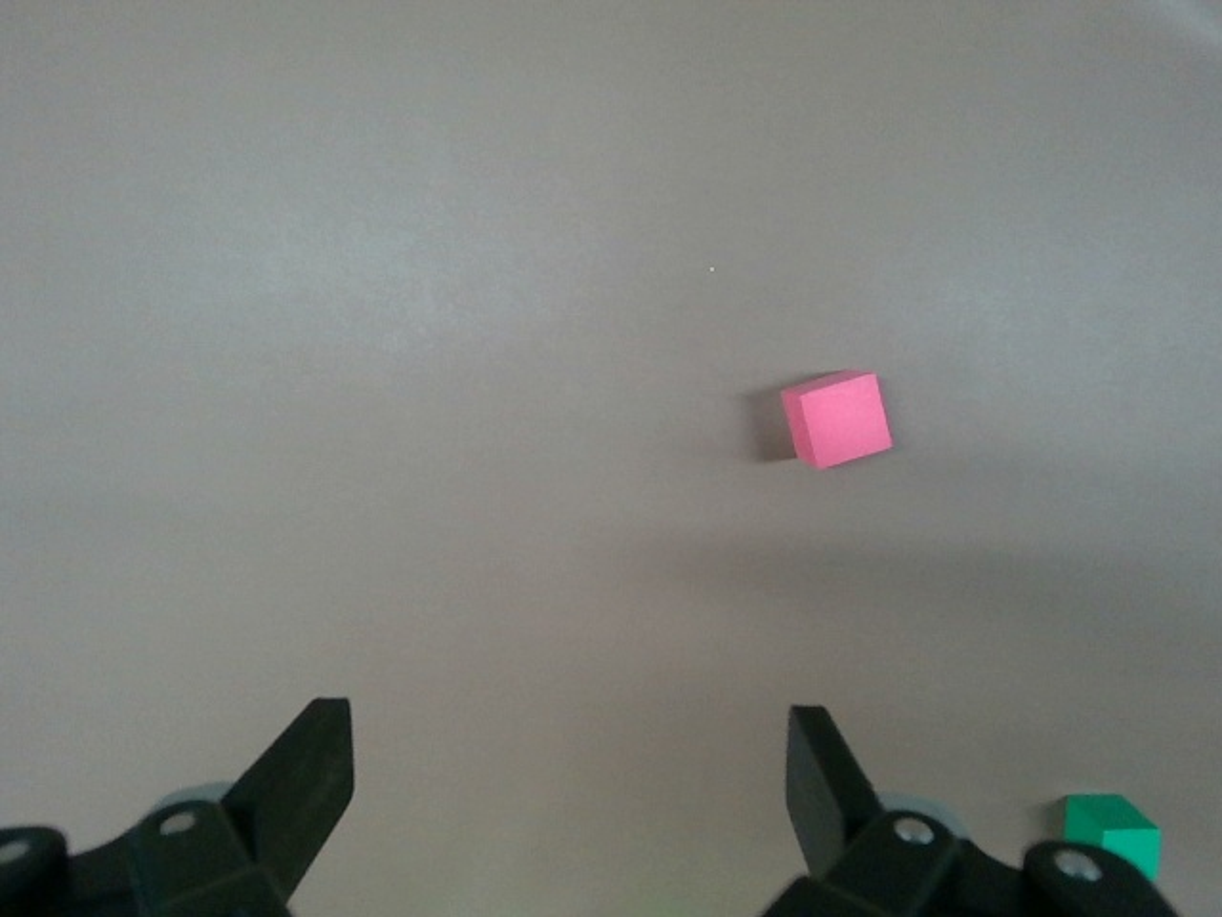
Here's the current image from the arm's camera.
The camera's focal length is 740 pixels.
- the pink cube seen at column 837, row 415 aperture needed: 69 mm.
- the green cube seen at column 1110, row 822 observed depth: 637 mm.
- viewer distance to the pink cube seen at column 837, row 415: 554 mm.
